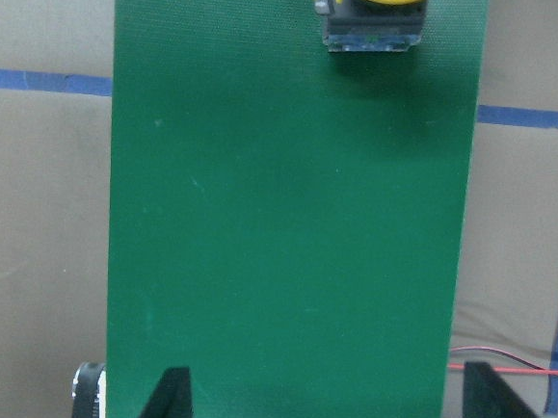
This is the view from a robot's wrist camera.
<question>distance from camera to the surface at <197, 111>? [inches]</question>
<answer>7.1 in</answer>
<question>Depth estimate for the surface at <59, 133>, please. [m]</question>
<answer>0.256 m</answer>
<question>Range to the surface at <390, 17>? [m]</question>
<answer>0.140 m</answer>
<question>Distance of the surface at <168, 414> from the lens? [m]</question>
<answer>0.120 m</answer>
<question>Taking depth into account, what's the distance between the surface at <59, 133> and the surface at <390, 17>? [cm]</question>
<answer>19.8 cm</answer>
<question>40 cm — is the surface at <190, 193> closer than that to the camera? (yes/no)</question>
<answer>yes</answer>
